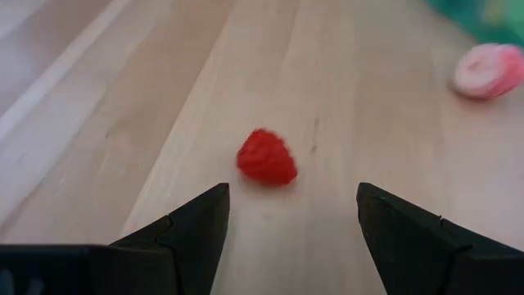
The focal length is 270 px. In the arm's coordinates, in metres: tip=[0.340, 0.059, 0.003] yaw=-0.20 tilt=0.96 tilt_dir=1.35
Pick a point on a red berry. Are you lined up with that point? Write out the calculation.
Red berry: pixel (266, 156)
Spot straight below the gripper: (286, 208)
Error right in the image: about -0.010 m
Error up in the image: about 0.017 m
Image right, in the arm's axes = (cos(yaw), sin(yaw)) = (cos(-0.20), sin(-0.20)) = (0.980, -0.199)
Image up, in the arm's axes = (-sin(yaw), cos(yaw)) = (0.199, 0.980)
Move = error right * image right + error up * image up = -0.010 * (0.980, -0.199) + 0.017 * (0.199, 0.980) = (-0.006, 0.019) m
New position = tip + move = (0.340, 0.059) + (-0.006, 0.019) = (0.334, 0.078) m
Length of the move = sqrt((-0.006)^2 + 0.019^2) = 0.01992 m
Lined up (within 0.02 m)? 0.01992 < 0.02, so yes
